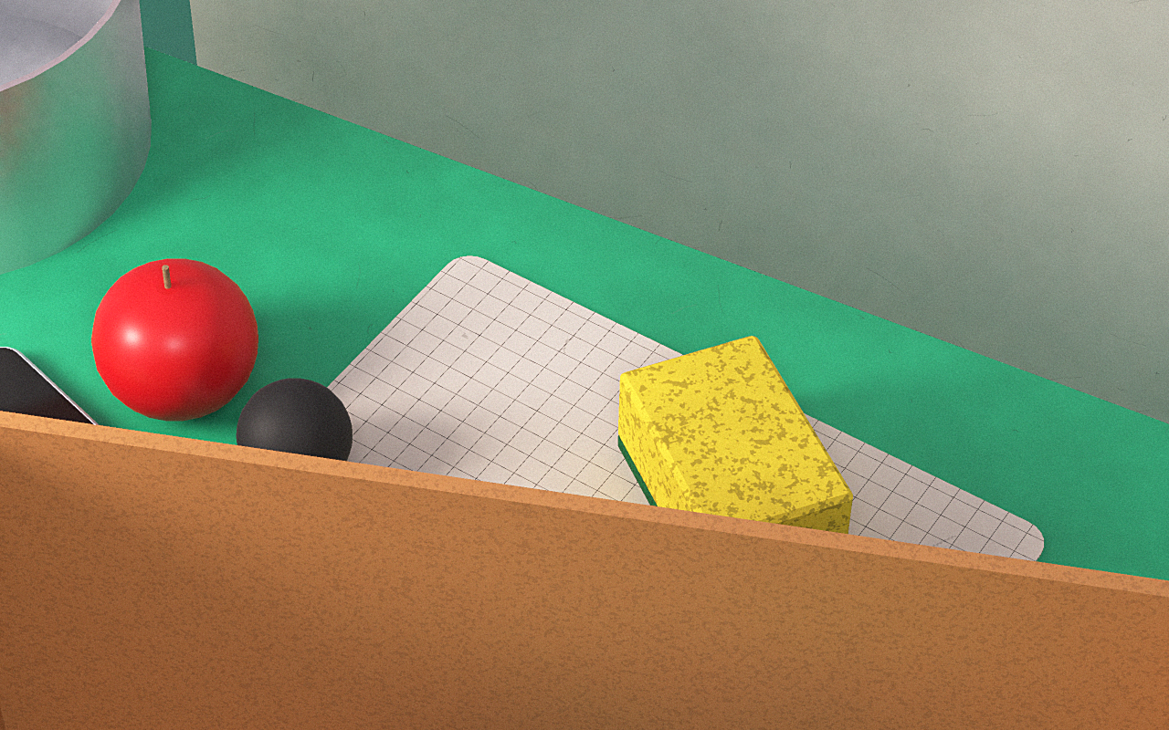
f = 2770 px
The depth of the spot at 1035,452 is 105.3 cm.
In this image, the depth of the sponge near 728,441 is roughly 99.9 cm.
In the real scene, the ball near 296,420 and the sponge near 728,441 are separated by 15.6 cm, point to point.
